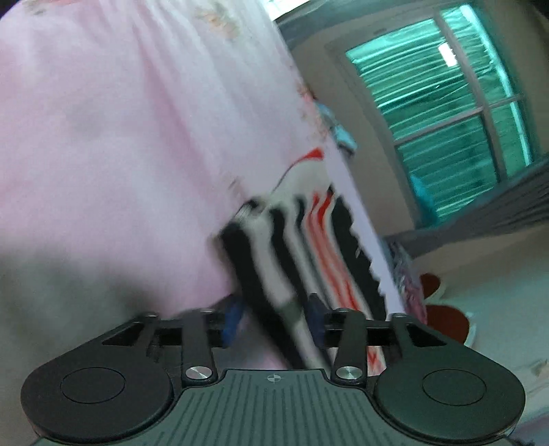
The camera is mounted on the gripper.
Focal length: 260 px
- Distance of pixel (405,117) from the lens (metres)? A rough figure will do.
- 1.62 m
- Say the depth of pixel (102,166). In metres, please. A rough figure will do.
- 0.10 m
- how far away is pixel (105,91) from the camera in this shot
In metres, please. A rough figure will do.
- 0.11 m
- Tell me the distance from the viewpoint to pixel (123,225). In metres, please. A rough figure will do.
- 0.11 m
